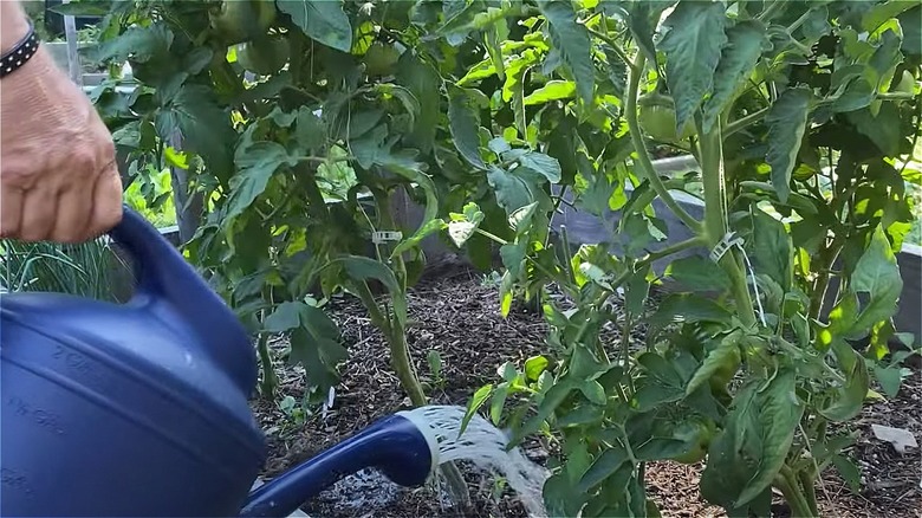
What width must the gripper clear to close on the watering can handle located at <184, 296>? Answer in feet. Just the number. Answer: 0.1
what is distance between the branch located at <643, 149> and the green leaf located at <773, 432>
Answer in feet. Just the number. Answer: 0.9
